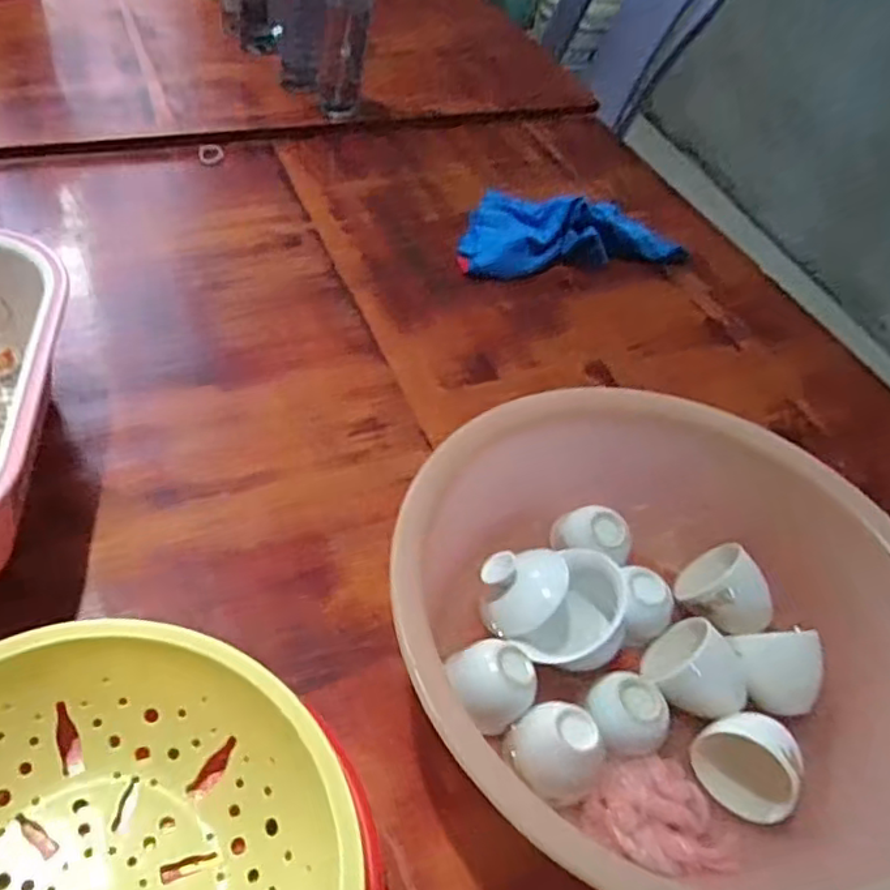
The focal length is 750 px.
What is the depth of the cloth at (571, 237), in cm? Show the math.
Opposite edges: (456, 250), (685, 250)
Real size ≈ 24.9 cm
Apparent size = 685 − 456 = 229 px
Depth = focal length × real size ÷ apparent size = 750 × 24.9 ÷ 229 = 81.6 cm
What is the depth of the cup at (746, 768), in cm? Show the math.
Opposite edges: (690, 767), (804, 767)
Real size ≈ 6.8 cm
Apparent size = 804 − 690 = 114 px
Depth = focal length × real size ÷ apparent size = 750 × 6.8 ÷ 114 = 44.7 cm
